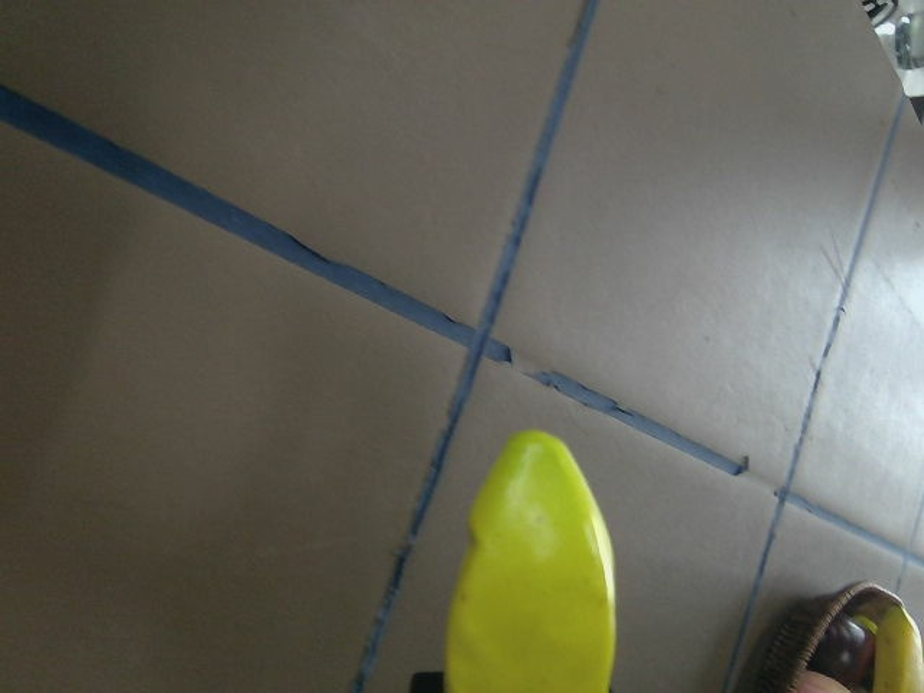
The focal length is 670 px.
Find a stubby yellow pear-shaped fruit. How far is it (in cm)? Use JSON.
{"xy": [534, 602], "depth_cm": 11.6}
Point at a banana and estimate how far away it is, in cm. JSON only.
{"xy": [900, 657], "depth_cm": 59.9}
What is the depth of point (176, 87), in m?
0.24
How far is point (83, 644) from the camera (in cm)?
24.5
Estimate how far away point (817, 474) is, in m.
0.63
